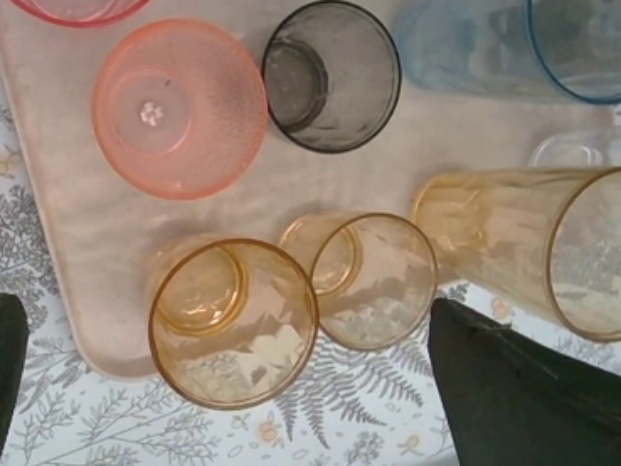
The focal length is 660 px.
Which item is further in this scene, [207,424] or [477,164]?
[477,164]

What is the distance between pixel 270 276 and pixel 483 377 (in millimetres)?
249

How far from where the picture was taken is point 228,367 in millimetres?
352

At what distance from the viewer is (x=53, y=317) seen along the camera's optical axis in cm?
36.7

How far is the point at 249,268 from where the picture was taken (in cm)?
39.3

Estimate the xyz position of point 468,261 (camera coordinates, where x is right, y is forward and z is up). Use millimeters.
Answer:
(86, 379, -16)

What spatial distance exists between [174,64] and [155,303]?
0.14 meters

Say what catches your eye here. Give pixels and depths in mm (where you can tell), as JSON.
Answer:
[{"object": "tall blue glass", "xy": [562, 15]}, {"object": "salmon glass", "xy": [180, 108]}, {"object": "tray", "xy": [108, 251], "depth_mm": 370}, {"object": "grey glass", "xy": [332, 74]}, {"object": "tall amber glass", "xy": [579, 251]}]

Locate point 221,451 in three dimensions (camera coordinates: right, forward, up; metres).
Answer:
(-0.057, 0.420, -0.140)

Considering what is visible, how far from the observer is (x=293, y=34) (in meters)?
0.38

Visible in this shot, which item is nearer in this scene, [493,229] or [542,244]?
[542,244]

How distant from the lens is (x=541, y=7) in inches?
11.94

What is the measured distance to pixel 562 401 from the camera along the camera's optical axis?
0.09 meters

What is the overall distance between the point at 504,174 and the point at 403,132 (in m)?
0.08

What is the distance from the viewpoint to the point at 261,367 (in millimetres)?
344

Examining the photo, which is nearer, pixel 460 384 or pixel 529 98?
pixel 460 384

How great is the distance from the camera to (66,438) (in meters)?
0.38

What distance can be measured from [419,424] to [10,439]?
272 millimetres
